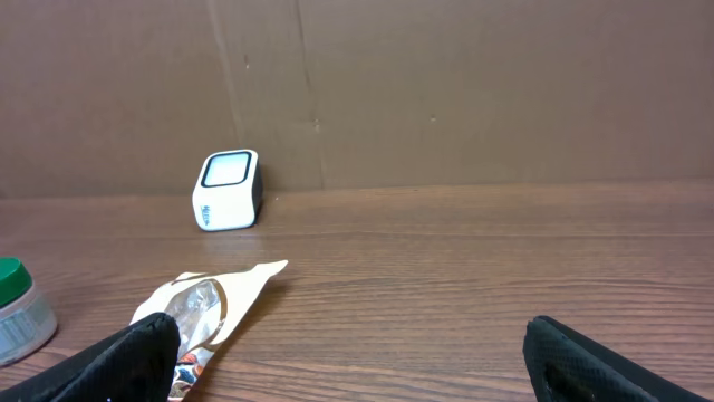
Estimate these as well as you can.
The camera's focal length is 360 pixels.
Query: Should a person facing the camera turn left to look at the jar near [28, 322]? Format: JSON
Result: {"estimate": "no"}
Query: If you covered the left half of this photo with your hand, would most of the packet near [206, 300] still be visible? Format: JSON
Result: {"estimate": "no"}
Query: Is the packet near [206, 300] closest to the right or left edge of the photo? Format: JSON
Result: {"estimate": "left"}
